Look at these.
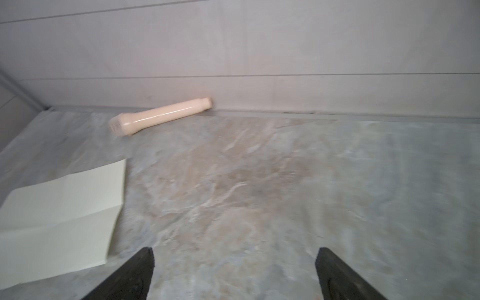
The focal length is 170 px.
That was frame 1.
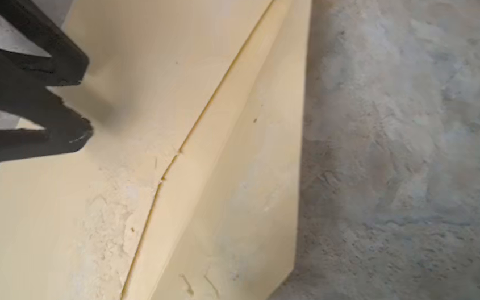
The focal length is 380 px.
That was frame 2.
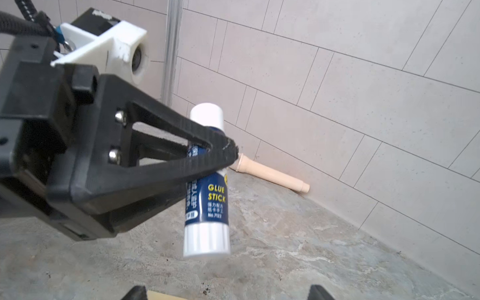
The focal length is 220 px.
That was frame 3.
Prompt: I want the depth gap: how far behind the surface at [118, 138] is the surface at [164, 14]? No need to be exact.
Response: 633 millimetres

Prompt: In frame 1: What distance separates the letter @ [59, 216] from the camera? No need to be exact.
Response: 326 millimetres

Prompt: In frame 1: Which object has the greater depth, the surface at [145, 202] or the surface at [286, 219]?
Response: The surface at [145, 202]

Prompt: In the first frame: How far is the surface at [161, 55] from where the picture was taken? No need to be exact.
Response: 362 millimetres

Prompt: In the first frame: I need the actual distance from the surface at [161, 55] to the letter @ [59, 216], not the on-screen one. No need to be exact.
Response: 362 millimetres

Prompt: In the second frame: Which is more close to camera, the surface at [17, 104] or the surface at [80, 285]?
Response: The surface at [17, 104]

